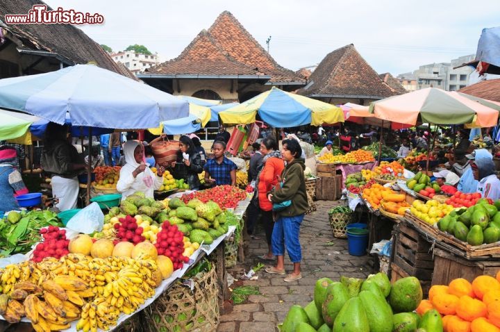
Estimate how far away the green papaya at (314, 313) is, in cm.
210.2
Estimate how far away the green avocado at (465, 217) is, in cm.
367.2
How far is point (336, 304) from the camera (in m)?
1.937
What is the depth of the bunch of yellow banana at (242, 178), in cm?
874.2
